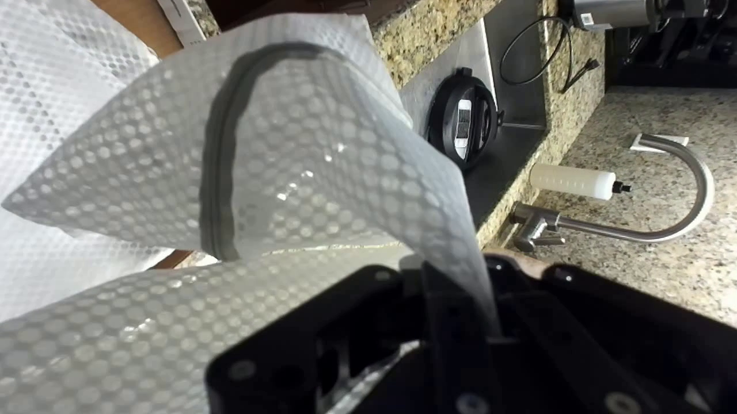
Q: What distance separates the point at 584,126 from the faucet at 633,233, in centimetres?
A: ~46.3 cm
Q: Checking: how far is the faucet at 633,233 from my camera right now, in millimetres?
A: ~901 mm
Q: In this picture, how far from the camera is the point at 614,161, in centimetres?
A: ~110.4 cm
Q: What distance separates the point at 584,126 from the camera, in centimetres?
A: ~125.0 cm
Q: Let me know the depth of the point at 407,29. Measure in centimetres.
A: ~59.6 cm
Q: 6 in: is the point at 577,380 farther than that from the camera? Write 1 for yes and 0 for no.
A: 0
